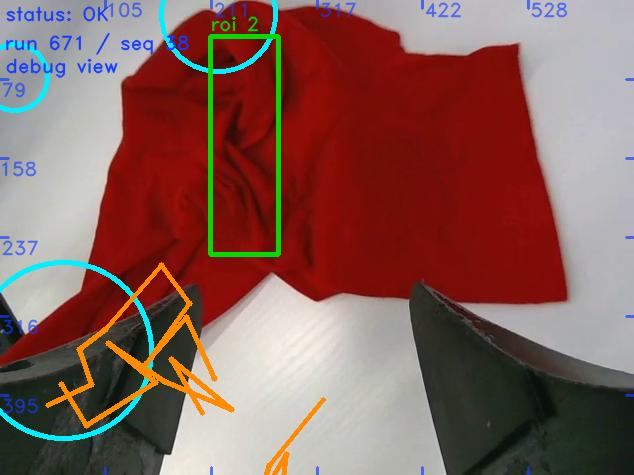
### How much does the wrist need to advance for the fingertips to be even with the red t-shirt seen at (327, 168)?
~13.5 centimetres

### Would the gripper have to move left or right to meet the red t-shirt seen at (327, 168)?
right

